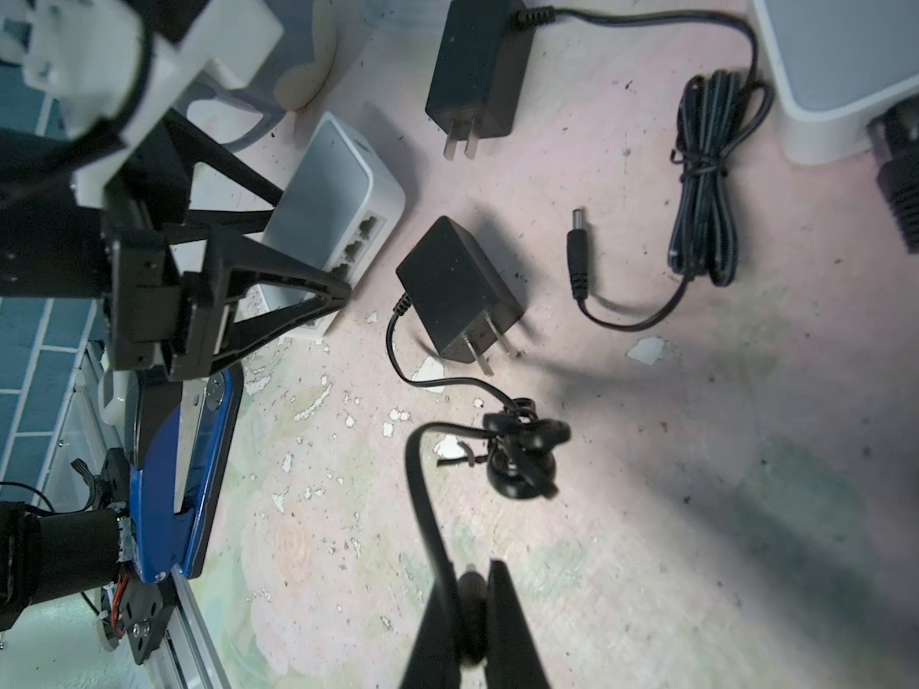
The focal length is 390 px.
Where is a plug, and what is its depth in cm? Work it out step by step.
Position in the image: (484, 45)
Edge pixels: (435, 66), (520, 87)
Span in the image = sqrt((520 - 435)**2 + (87 - 66)**2) = 88 px
True span ~ 4.0 cm
Distance = focal length * true span / span in the image = 390 * 4.0 / 88 = 17.7 cm
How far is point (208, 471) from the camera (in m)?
0.29
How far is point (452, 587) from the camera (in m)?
0.08
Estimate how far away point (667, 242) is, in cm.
14.2
